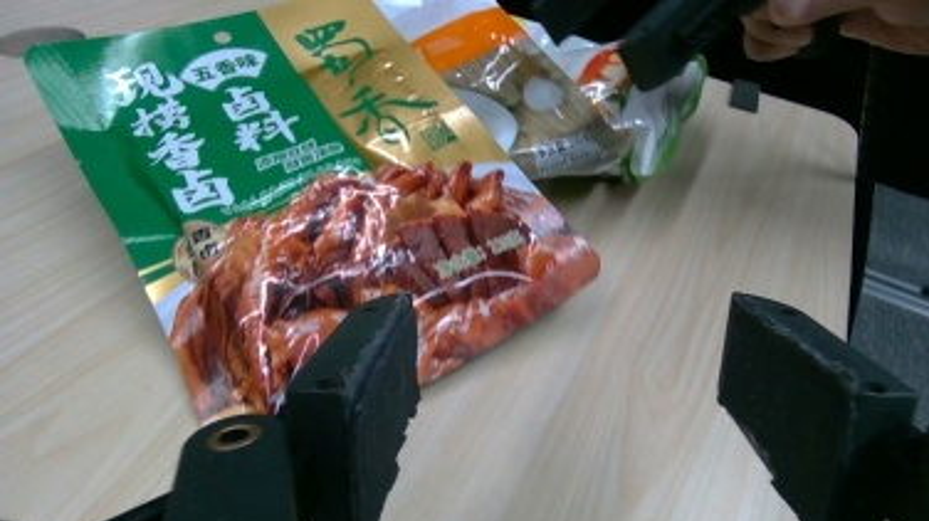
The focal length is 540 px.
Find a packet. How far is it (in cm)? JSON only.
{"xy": [307, 186], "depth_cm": 22.8}
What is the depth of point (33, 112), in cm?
29.7
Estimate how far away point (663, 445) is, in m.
0.201
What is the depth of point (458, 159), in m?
0.250
